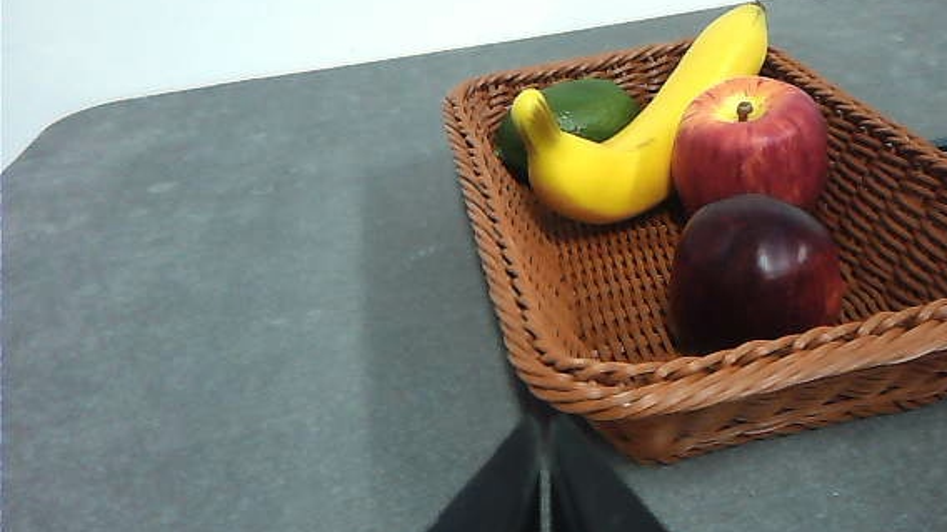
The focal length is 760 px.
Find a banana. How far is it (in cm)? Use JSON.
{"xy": [641, 134], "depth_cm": 38.2}
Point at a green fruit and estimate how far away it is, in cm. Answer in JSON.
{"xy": [577, 110], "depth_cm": 40.6}
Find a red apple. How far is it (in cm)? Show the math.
Location: (749, 140)
Opposite edges: (675, 145), (828, 141)
Size in the image = sqrt((828 - 675)^2 + (145 - 141)^2) = 153 px
True size: about 6.6 cm
Distance = focal length * true size / size in the image = 760 * 6.6 / 153 = 32.8 cm
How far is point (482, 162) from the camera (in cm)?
34.4
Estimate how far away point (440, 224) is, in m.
0.433
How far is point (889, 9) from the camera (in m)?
0.688
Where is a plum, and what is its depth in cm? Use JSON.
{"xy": [756, 272], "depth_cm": 26.1}
